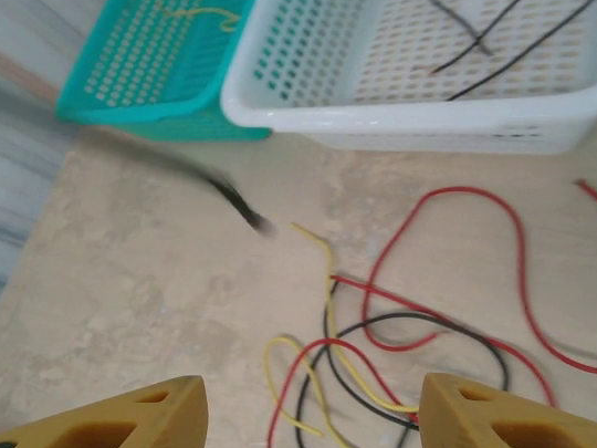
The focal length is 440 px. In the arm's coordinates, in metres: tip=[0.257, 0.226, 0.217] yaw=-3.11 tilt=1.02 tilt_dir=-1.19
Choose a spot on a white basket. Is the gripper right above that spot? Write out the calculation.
White basket: pixel (333, 47)
Going straight down, the gripper lands at: (487, 430)
Offset right in the image ≈ -0.070 m
Offset up in the image ≈ 0.311 m
Image right, in the arm's axes = (cos(yaw), sin(yaw)) = (cos(-3.11), sin(-3.11)) = (-1.000, -0.032)
Image up, in the arm's axes = (-sin(yaw), cos(yaw)) = (0.032, -1.000)
Move = offset right · image right + offset up · image up = -0.070 · (-1.000, -0.032) + 0.311 · (0.032, -1.000) = (0.080, -0.309) m
Goal = tip + move = (0.257, 0.226) + (0.080, -0.309) = (0.337, -0.083) m
Distance to move = √(0.080² + (-0.309)²) = 0.319 m
Lined up (within 0.02 m)? 0.319 ≥ 0.02, so no
